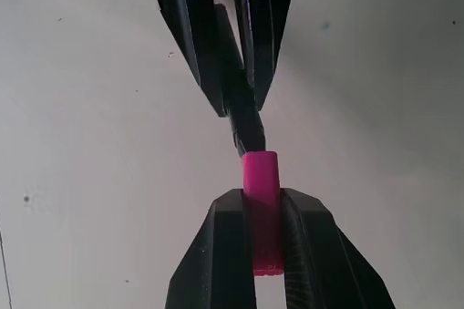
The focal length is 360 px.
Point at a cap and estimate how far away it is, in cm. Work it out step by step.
Location: (261, 180)
Edges: (259, 151), (268, 275)
Apparent size = sqrt((268 - 259)**2 + (275 - 151)**2) = 124 px
Actual size ~ 3.3 cm
Distance = focal length * actual size / apparent size = 360 * 3.3 / 124 = 9.6 cm
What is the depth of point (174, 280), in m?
0.067
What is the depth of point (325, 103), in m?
0.162
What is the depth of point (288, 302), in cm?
8.4
